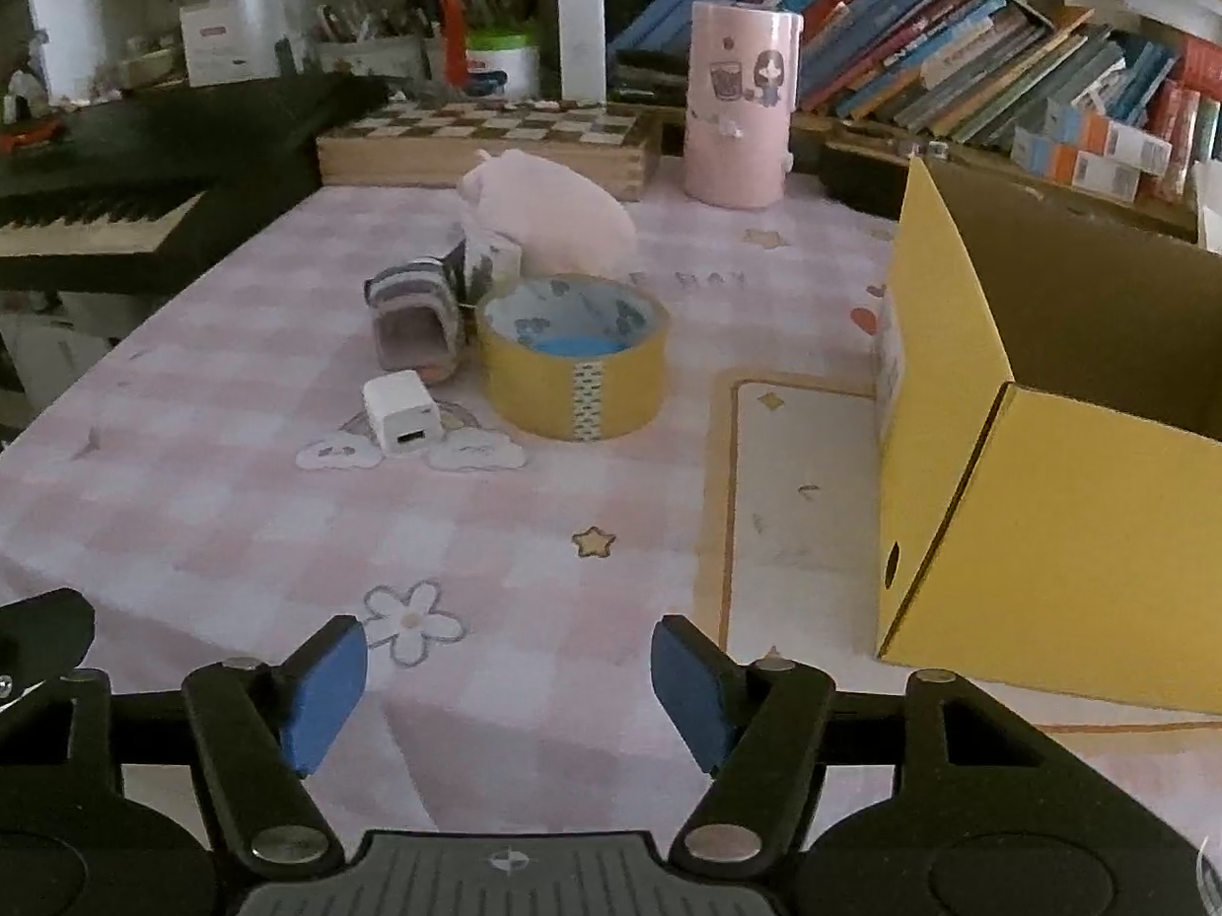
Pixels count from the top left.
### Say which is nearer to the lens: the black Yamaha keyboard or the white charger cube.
The white charger cube

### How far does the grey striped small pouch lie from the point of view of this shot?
333 mm

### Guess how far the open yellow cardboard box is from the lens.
149 mm

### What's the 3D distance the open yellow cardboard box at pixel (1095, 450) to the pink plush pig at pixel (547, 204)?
298 mm

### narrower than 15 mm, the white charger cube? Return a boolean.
False

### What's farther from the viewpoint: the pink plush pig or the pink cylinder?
The pink cylinder

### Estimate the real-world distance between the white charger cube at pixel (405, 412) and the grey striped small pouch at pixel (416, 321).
46 mm

